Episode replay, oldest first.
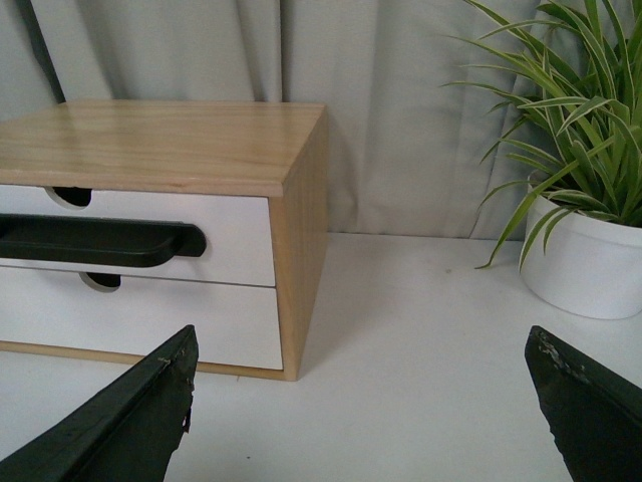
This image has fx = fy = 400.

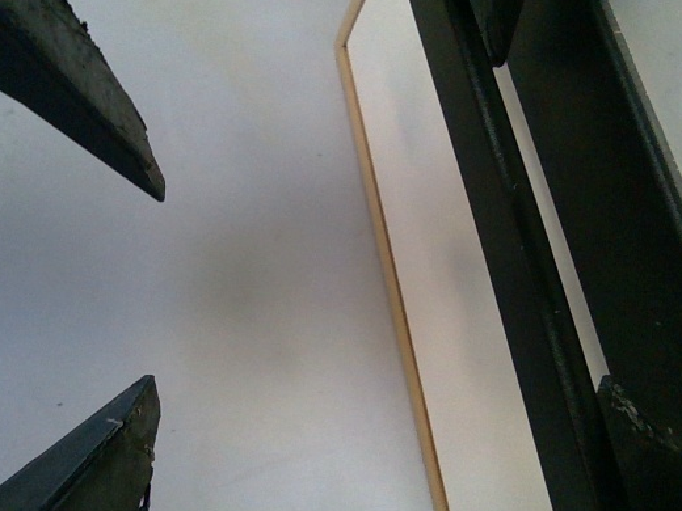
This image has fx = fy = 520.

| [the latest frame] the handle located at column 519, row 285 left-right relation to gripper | right |
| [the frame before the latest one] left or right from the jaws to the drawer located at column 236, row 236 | left |
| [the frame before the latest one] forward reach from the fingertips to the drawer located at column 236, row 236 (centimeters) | 18.9 |
